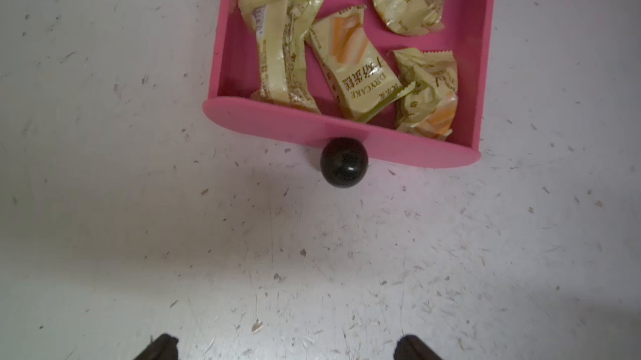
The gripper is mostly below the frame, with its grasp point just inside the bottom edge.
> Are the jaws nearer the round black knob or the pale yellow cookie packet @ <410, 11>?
The round black knob
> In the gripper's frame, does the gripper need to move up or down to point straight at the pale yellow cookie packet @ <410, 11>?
Up
